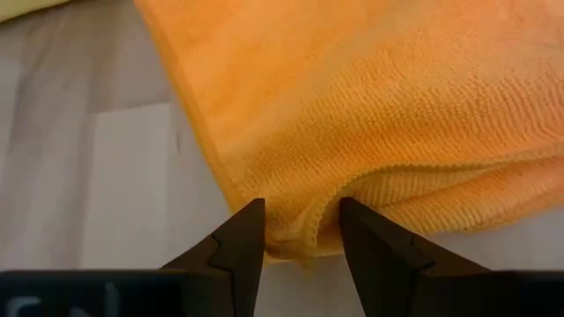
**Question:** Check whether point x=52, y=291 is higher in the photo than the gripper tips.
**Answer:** no

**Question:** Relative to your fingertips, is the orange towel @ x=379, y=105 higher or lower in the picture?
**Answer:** higher

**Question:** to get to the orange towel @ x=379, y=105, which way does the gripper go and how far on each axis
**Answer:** right by 0.024 meters; up by 0.038 meters; forward by 0.006 meters

